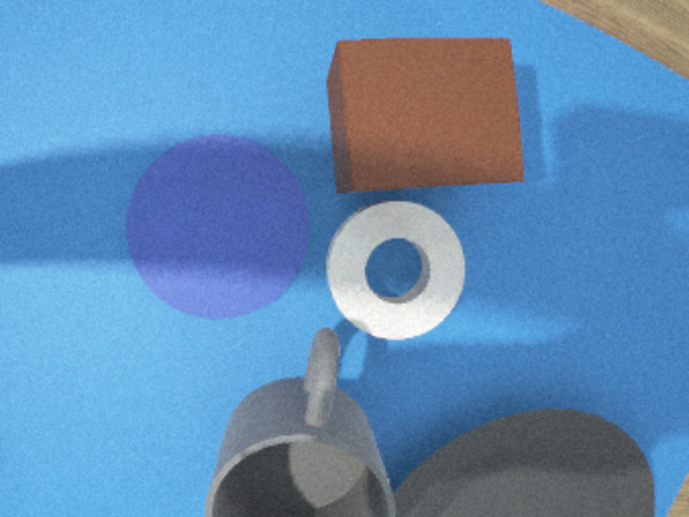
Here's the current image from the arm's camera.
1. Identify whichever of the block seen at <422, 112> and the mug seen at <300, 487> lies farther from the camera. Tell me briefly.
Farther: the mug
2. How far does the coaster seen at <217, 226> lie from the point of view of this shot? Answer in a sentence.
I'd say 27.5 cm.
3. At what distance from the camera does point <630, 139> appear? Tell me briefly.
Somewhere near 29.4 cm.
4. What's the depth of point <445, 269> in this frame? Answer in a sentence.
Its depth is about 27.2 cm.
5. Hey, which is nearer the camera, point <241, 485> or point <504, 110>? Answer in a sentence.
Pretty sure it's point <504, 110>.
